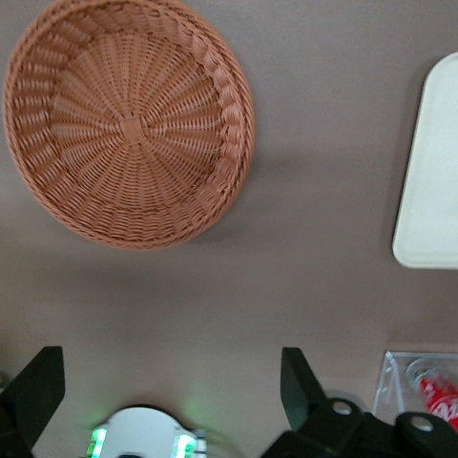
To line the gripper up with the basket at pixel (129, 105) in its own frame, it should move 3 inches left and 6 inches up.
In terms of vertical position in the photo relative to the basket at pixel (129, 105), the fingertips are further down.
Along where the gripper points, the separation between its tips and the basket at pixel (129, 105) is 13 inches.
